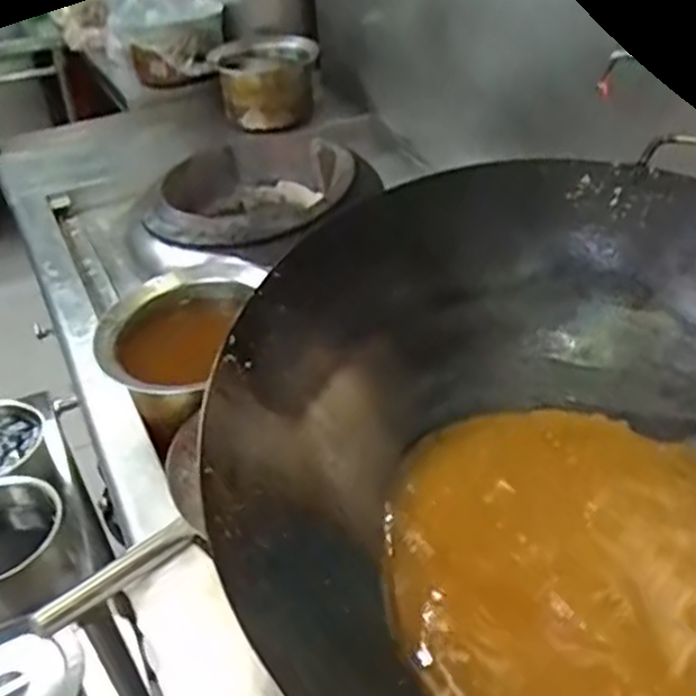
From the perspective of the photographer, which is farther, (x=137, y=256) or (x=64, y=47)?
(x=64, y=47)

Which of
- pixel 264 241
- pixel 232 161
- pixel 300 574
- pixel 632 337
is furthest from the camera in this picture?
pixel 232 161

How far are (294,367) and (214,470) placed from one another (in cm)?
16.1

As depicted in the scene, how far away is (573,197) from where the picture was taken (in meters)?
0.841

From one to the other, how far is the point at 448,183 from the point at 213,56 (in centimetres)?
111.6

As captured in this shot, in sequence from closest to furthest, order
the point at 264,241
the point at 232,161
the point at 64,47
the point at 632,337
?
the point at 632,337 < the point at 264,241 < the point at 232,161 < the point at 64,47

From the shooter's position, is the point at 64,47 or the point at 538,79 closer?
the point at 538,79

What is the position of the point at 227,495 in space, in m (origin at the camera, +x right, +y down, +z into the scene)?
(-0.104, 0.127, 0.635)

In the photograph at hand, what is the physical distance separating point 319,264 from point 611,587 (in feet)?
1.381

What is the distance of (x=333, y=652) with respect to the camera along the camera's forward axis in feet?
1.805

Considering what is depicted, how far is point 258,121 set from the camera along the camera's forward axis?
5.406 feet

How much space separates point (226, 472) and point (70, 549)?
1.508ft

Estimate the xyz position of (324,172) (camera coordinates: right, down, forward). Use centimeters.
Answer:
(-4.4, -33.7, 140.8)

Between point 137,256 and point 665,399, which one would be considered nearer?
point 665,399

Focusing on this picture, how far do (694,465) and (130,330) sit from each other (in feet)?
2.509

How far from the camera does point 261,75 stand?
1.712 metres

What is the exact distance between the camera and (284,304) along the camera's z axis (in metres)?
0.750

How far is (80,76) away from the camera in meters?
1.961

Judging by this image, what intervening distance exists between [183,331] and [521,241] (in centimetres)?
55.8

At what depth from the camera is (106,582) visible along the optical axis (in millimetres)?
806

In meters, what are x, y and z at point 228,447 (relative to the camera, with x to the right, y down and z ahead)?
(-0.108, 0.090, 0.666)

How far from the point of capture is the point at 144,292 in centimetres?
110.8

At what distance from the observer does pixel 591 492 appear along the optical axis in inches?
30.20
